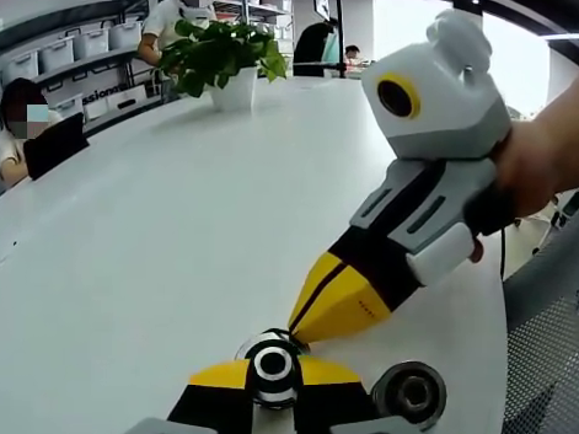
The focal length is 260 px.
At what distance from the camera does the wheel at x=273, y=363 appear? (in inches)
4.6in.

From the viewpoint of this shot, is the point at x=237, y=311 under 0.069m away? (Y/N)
N.

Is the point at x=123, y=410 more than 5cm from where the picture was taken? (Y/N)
Y.

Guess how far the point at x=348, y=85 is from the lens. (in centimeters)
119.9cm.

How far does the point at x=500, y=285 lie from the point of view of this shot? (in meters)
0.169m.

